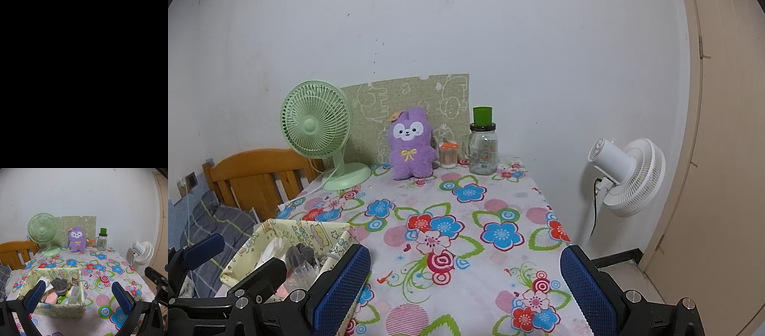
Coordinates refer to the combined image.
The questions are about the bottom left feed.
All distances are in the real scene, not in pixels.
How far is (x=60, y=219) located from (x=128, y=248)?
82.8cm

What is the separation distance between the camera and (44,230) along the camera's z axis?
442 millimetres

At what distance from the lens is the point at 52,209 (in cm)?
58.6

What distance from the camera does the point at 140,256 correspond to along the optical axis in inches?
28.01

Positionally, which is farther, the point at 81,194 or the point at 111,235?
the point at 111,235

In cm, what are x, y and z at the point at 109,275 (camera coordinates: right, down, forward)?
(13.4, 11.9, 38.6)

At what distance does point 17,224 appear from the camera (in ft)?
1.818

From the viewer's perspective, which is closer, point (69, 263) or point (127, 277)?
point (127, 277)

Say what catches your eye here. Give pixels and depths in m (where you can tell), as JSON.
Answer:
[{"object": "green desk fan", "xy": [44, 232], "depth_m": 0.448}, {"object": "yellow fabric box", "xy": [59, 309], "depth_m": 0.150}, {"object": "grey drawstring pouch", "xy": [60, 286], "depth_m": 0.218}, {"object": "flowered tablecloth", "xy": [103, 271], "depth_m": 0.417}, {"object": "white cloth", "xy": [46, 283]}, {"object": "purple plush toy", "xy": [76, 241], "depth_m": 0.617}]

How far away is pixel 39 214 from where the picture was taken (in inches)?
15.81

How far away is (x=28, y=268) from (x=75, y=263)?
315 mm

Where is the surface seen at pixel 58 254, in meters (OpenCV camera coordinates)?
(-0.197, 0.017, 0.593)

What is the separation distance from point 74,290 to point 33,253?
0.681 metres

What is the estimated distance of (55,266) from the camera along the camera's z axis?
1.478 ft

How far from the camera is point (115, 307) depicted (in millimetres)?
220

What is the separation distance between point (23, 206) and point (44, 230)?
0.454 metres

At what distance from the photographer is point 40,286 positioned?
0.276 ft

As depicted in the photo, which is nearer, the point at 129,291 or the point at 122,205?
the point at 129,291
